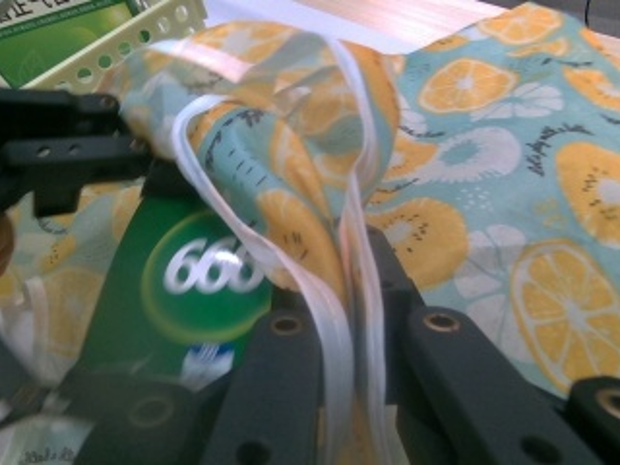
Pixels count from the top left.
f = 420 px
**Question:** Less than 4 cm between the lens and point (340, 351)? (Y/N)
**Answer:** N.

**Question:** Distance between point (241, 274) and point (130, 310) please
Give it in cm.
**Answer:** About 3.8 cm.

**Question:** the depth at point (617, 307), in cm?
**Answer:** About 17.7 cm.

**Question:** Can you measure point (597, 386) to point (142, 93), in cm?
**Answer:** About 16.7 cm.

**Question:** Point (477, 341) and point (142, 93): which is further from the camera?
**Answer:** Point (142, 93).

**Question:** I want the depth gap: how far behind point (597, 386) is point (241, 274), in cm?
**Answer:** About 6.3 cm.

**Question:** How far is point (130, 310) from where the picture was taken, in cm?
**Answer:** About 12.8 cm.

